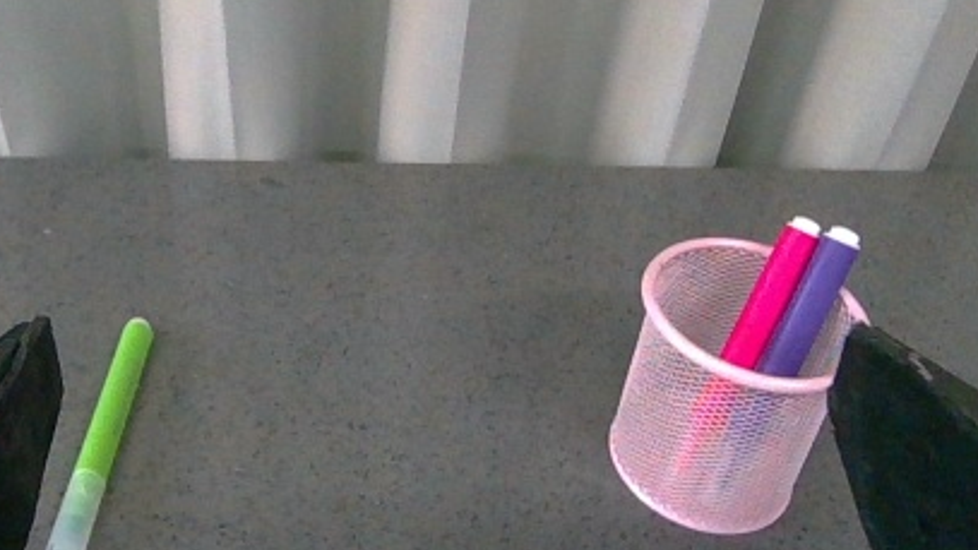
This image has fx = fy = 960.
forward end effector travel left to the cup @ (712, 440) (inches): 7.8
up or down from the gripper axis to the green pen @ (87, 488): down
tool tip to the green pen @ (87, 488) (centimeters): 34.8
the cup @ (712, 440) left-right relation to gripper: right
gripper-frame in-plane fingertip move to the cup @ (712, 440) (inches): right by 5.4, down by 8.7
